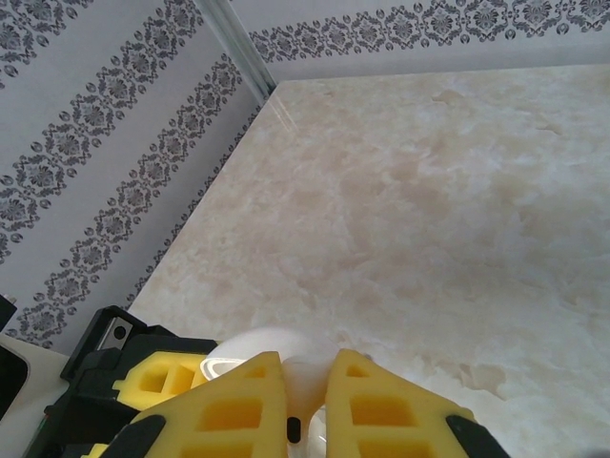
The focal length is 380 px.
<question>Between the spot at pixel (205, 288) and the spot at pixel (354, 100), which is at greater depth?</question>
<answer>spot at pixel (354, 100)</answer>
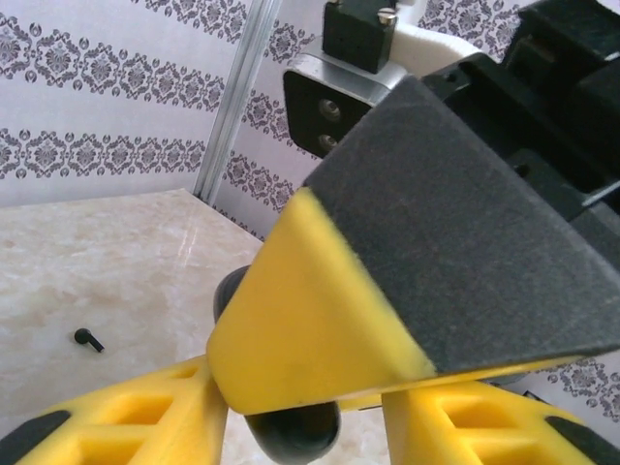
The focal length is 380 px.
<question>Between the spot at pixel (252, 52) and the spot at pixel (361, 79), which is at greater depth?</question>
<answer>spot at pixel (252, 52)</answer>
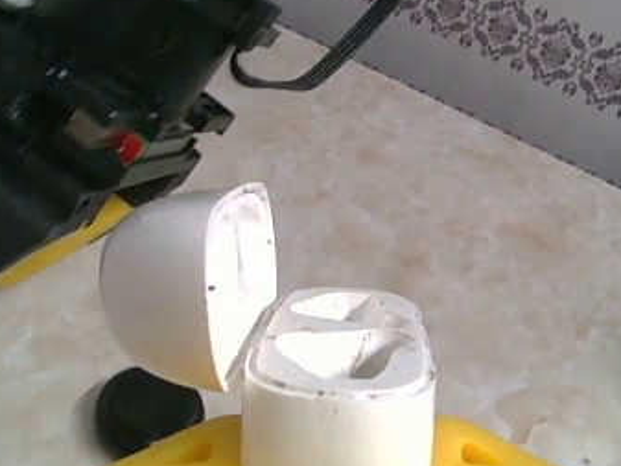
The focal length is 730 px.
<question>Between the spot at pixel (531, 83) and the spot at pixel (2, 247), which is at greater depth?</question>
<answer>spot at pixel (531, 83)</answer>
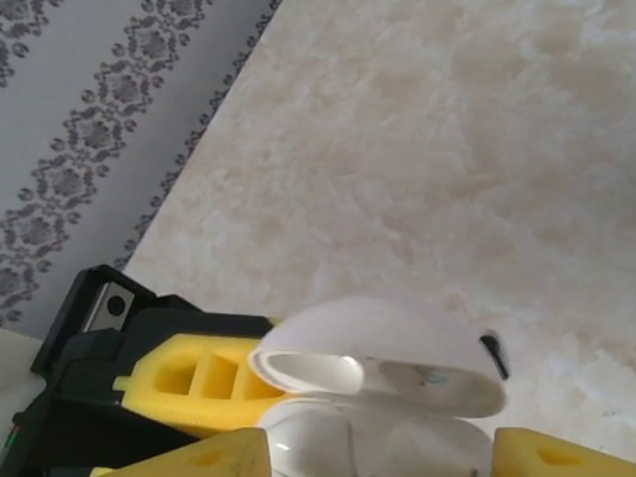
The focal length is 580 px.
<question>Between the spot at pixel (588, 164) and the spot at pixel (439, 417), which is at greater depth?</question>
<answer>spot at pixel (588, 164)</answer>
